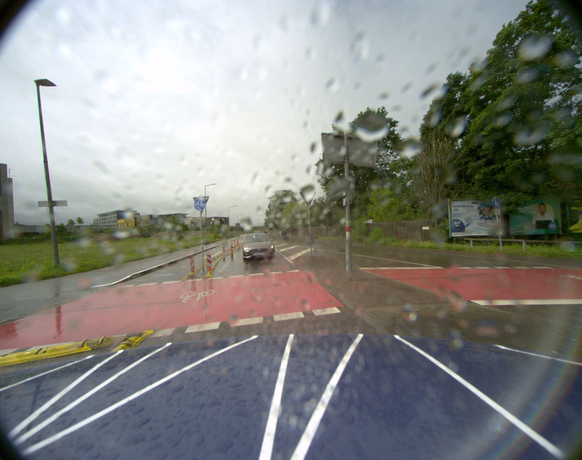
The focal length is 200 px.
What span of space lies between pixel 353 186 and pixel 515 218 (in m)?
24.4

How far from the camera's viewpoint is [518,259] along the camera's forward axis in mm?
9324

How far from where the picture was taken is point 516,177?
12642 mm

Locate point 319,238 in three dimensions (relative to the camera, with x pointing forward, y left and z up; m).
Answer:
(33.73, -4.57, -0.99)

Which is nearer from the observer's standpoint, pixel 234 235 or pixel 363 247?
pixel 363 247

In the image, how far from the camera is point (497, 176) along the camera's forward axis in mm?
14096

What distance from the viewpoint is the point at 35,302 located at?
576 centimetres

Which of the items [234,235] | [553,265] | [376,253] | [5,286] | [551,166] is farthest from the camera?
[234,235]

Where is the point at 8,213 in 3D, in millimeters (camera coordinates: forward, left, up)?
(59609, 82692, 5626)

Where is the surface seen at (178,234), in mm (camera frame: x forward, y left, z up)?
(37875, 21034, -335)

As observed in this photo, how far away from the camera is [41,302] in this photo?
5826 millimetres

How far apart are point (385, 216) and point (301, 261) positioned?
1376cm

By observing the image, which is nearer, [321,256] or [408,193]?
[321,256]

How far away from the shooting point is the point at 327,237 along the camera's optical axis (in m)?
31.7

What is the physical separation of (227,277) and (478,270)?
16.8 metres

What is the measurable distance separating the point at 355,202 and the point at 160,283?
3485 cm

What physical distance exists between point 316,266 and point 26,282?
10.7 m

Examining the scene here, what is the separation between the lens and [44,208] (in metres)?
8.78

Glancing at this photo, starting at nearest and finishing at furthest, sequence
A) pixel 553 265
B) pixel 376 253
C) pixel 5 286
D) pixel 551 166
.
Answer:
pixel 5 286 → pixel 553 265 → pixel 551 166 → pixel 376 253

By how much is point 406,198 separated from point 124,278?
22.1 meters

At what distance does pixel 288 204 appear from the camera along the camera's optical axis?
51126mm

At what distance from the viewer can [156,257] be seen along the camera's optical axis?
1458 centimetres

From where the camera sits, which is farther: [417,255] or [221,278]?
[417,255]
